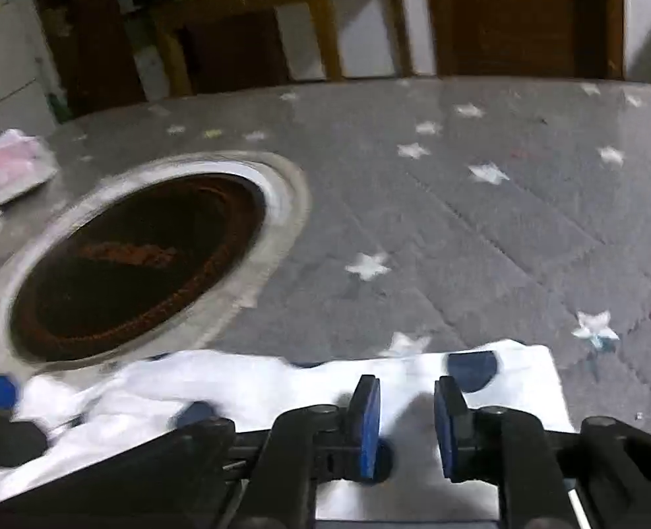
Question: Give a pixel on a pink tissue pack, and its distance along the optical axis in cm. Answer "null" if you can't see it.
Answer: (6,162), 50.9 cm

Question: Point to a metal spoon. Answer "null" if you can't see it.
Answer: null

